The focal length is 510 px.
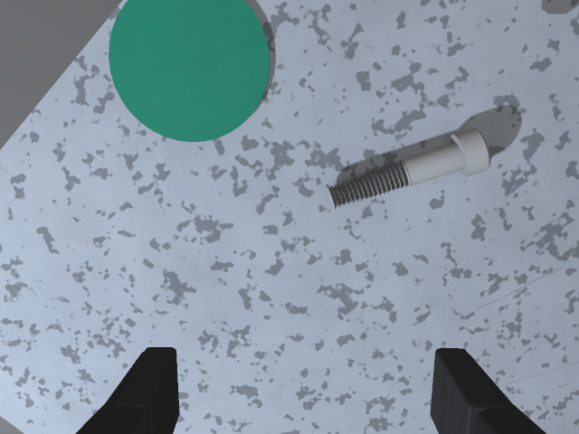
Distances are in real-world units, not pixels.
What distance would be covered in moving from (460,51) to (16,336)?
1.048ft

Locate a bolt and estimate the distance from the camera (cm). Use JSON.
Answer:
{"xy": [418, 169], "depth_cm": 27.4}

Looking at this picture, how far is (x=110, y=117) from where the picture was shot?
11.30 inches

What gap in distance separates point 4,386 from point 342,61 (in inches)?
11.75

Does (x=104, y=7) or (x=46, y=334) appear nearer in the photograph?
(x=104, y=7)

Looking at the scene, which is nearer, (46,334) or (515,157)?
(515,157)

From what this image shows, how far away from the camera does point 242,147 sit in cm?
29.1

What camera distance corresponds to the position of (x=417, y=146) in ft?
0.955

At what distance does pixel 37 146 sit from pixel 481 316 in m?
0.288

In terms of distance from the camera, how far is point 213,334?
0.323m

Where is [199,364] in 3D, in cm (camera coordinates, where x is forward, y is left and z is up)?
(32.9, 5.9, -9.6)

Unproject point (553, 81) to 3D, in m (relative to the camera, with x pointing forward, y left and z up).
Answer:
(0.281, -0.147, 0.075)

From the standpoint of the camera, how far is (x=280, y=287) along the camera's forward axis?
0.314m

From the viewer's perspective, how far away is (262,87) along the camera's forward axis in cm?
27.8

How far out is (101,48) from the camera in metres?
0.277

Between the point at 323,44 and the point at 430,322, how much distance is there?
0.181 meters

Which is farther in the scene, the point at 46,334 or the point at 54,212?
the point at 46,334

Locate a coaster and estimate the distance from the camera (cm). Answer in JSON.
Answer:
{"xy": [189, 65], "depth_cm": 27.5}

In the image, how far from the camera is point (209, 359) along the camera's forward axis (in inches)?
12.89
